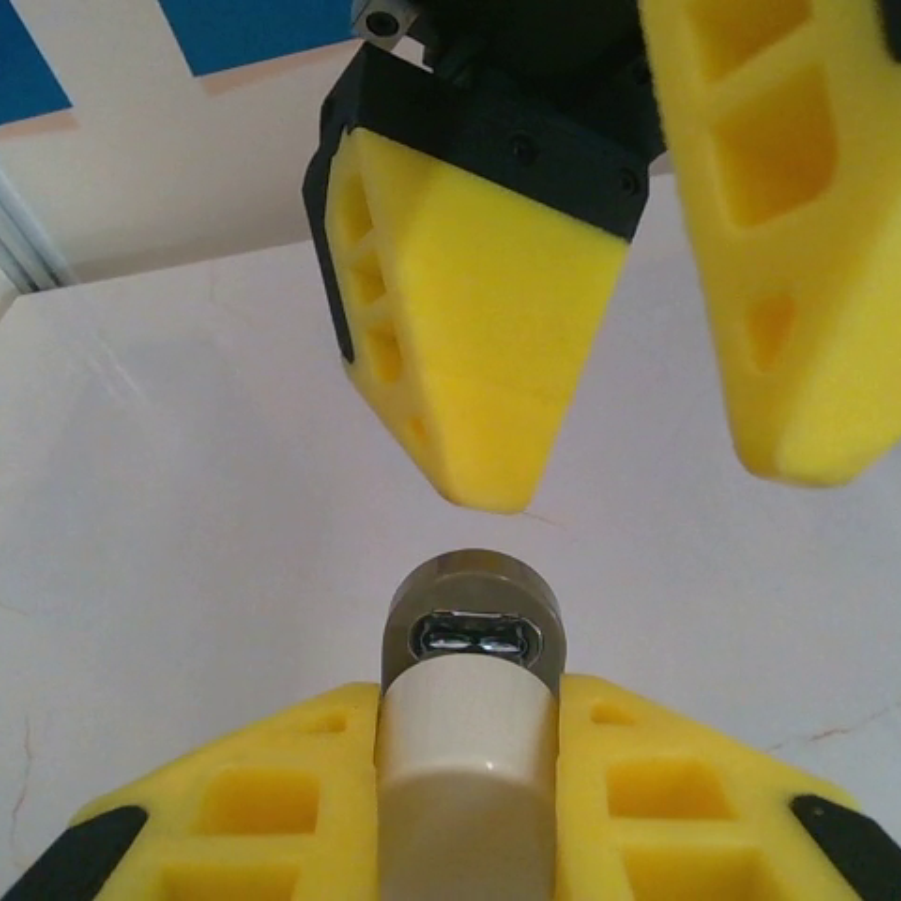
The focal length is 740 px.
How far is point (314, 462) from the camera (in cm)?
44.4
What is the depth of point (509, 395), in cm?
12.0
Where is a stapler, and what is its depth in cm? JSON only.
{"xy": [466, 770], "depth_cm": 7.2}
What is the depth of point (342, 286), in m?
0.128
